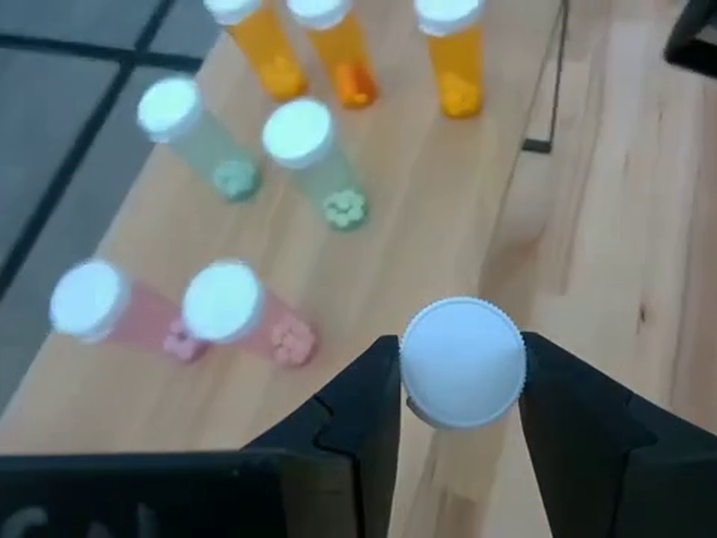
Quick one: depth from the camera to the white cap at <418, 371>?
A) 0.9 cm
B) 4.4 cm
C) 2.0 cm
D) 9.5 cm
D) 9.5 cm
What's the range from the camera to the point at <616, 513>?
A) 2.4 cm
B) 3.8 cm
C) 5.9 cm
C) 5.9 cm
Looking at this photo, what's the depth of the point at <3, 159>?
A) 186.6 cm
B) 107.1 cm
A) 186.6 cm
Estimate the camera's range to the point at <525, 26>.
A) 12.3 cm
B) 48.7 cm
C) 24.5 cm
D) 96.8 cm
C) 24.5 cm
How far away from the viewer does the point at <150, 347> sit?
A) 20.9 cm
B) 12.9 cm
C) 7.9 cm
A) 20.9 cm
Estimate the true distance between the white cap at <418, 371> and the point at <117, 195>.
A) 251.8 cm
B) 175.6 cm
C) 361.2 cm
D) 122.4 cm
B) 175.6 cm
